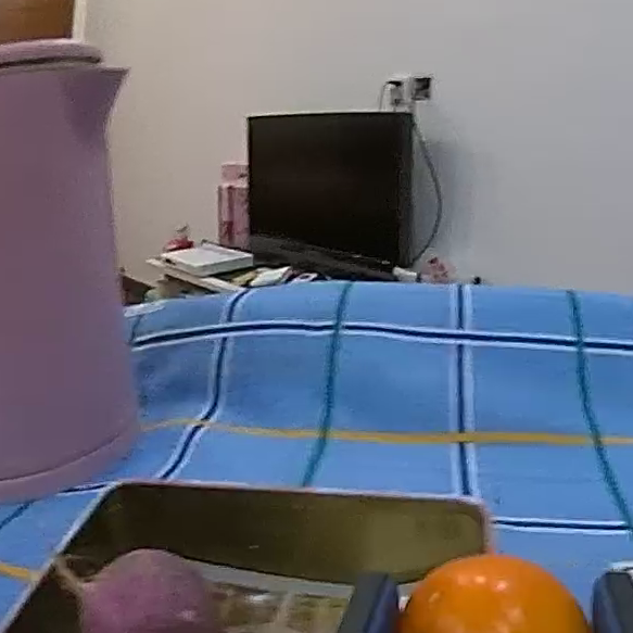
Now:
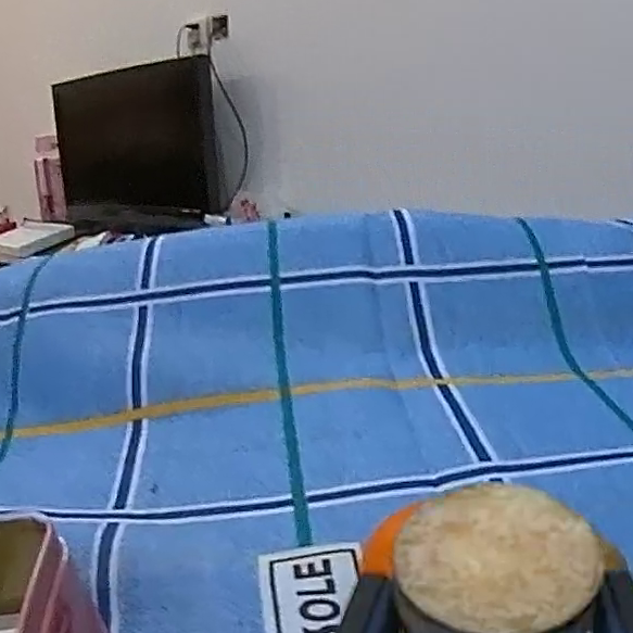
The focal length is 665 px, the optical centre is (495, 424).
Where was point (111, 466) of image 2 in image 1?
[446, 476]
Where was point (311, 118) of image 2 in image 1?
[506, 190]
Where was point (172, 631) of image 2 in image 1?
hidden
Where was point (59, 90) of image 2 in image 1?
[255, 123]
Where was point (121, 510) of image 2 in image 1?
hidden
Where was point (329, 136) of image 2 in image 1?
[523, 210]
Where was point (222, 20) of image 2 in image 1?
[424, 82]
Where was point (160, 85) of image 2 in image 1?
[360, 135]
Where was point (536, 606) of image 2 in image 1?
moved
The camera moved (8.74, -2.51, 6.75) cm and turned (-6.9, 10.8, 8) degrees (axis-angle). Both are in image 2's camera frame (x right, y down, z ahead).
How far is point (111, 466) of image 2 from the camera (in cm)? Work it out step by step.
Same point in image 1: (446, 476)
Lens distortion: too large to triangulate
Depth by eye ≈ 26.6 cm
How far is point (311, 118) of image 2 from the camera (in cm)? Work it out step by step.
Same point in image 1: (506, 190)
Lens distortion: too large to triangulate
Depth by eye ≈ 150.1 cm
